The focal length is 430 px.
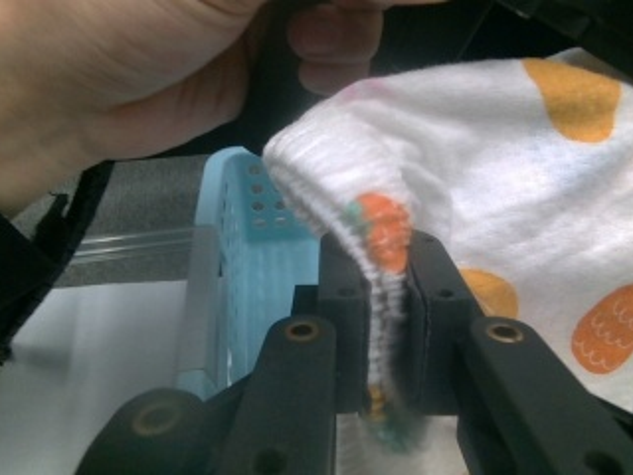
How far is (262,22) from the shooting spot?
134mm

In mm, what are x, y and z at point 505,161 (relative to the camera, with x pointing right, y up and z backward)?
(48, 19, -106)

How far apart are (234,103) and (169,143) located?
27 mm

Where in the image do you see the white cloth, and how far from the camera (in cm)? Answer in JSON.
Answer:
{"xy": [550, 187], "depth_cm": 10.3}

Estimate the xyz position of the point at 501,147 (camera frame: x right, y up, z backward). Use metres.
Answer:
(0.047, 0.023, -0.107)

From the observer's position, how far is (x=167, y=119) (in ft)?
0.476

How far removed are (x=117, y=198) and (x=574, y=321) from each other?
1.354 m

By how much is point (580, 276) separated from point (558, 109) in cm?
4.2

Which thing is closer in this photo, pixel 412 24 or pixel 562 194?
pixel 562 194

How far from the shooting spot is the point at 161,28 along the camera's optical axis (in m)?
0.107

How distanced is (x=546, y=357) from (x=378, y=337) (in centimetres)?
3.3

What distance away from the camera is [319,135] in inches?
3.85

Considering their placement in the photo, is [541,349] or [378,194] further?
[378,194]

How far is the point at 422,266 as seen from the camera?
0.277 ft

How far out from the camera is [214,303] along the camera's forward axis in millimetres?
198

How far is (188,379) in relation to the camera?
169 mm

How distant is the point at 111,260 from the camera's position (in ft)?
3.765
